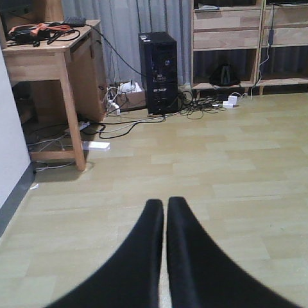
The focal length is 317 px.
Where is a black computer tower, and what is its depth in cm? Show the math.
Pixel: (158, 71)
Edge pixels: (155, 32), (166, 113)
Apparent span = √((166 - 155)² + (113 - 32)²) = 82 px
True span ≈ 69.2 cm
Depth = focal length × true span / apparent span = 317 × 69.2 / 82 = 267.5 cm
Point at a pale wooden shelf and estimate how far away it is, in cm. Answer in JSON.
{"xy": [230, 38], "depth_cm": 270.0}
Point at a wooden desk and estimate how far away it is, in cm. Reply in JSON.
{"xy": [47, 54], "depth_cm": 161.0}
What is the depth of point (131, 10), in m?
2.966
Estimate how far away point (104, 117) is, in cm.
266.2
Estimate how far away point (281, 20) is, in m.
2.649
